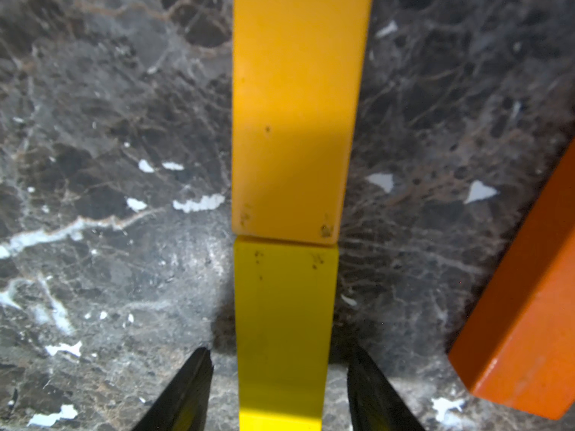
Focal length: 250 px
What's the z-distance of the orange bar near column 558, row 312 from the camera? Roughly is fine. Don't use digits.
three inches
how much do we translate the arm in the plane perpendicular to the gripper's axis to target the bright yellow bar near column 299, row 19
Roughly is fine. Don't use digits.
right: zero inches, up: four inches
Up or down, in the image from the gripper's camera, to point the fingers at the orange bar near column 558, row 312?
up
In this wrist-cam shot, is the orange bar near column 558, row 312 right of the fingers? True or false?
true
